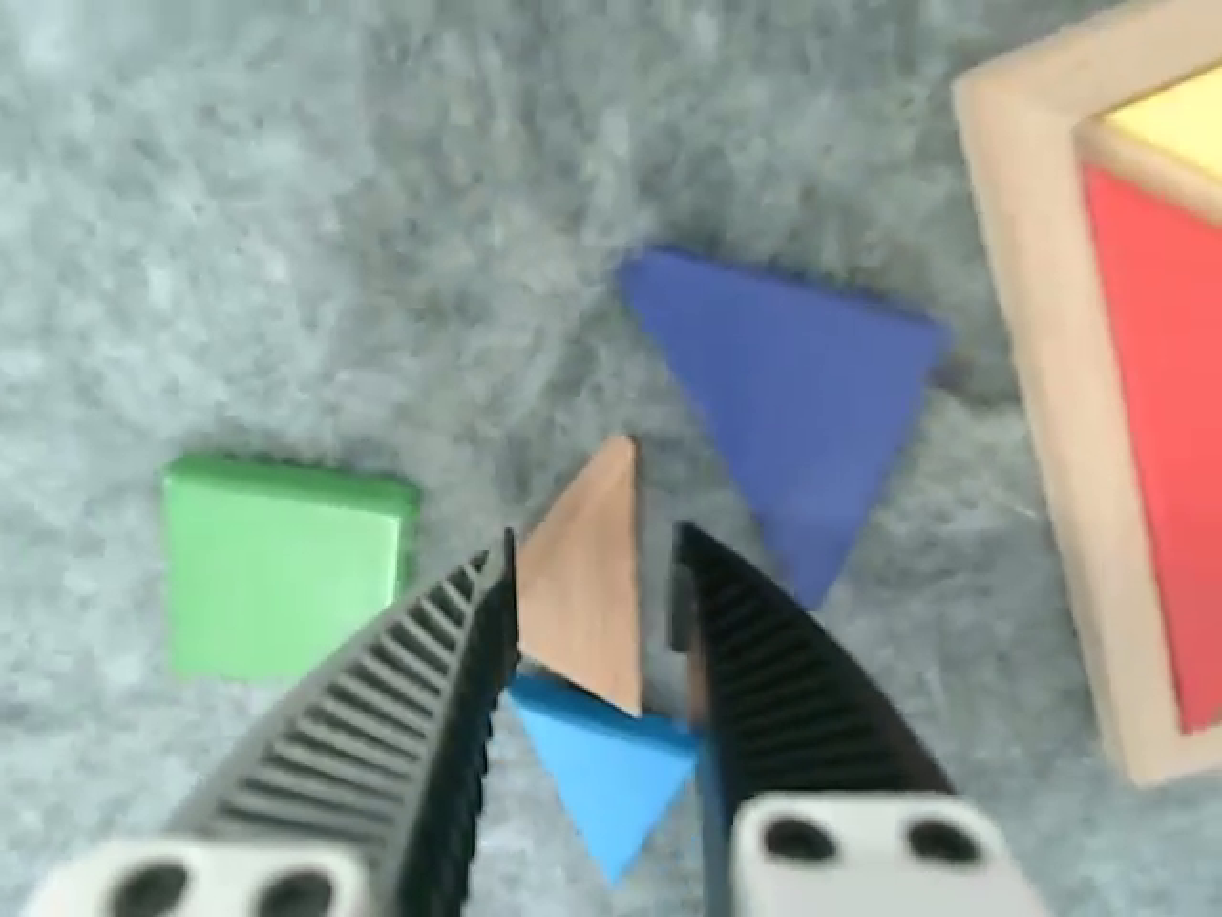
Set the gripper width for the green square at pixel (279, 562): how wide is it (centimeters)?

Looks like 3.2 cm.

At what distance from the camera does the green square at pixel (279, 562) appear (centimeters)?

Looks like 11.9 cm.

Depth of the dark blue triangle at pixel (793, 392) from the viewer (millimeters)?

Roughly 106 mm.

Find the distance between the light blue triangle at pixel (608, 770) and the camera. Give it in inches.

It's 5.3 in away.

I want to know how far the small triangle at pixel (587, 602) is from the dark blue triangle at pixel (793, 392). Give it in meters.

Roughly 0.043 m.

